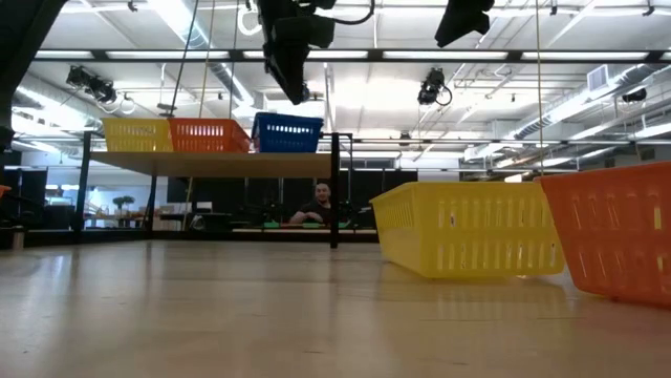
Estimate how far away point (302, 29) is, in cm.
45.4
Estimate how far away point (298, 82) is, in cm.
52.3
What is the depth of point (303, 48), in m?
0.499
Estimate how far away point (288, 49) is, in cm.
49.3
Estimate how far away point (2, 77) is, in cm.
39.4
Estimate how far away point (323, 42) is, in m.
0.562
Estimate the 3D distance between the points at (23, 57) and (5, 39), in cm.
2.5
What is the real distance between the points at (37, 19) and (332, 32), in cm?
37.9
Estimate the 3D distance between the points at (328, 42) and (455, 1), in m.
0.211
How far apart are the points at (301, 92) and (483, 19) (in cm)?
36.3
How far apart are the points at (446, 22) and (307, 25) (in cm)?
24.1
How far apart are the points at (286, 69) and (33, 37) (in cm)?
31.0
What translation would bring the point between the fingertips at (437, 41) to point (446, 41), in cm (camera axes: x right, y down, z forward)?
1.6, -0.2, 0.5
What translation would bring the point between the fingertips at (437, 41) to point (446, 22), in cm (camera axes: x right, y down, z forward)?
0.6, -1.9, -2.7
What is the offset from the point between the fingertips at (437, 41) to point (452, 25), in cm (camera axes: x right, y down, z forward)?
1.4, -1.2, -3.1
